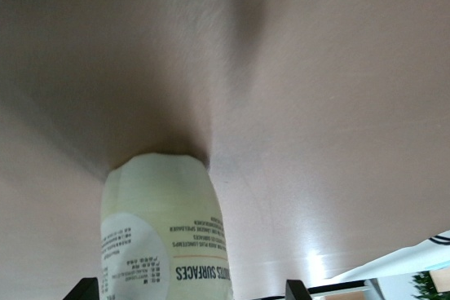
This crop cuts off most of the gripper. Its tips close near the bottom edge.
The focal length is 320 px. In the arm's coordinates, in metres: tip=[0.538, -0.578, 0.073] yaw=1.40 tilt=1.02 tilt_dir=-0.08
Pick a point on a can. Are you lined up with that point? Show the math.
Can: at (166, 265)
Where the gripper would land if lowered straight down: (175, 160)
Offset right in the image ≈ -0.009 m
Offset up in the image ≈ 0.020 m (as if seen from straight overhead; perspective puts the point's pixel below the landing spot)
Image right, in the arm's axes = (cos(yaw), sin(yaw)) = (cos(1.40), sin(1.40)) = (0.170, 0.985)
Image up, in the arm's axes = (-sin(yaw), cos(yaw)) = (-0.985, 0.170)
Move = offset right × image right + offset up × image up = -0.009 × (0.170, 0.985) + 0.020 × (-0.985, 0.170) = (-0.021, -0.005) m
Goal = tip + move = (0.538, -0.578) + (-0.021, -0.005) = (0.517, -0.583) m
Distance to move = √((-0.021)² + (-0.005)²) = 0.022 m
Lined up (within 0.02 m)? 0.022 ≥ 0.02, so no
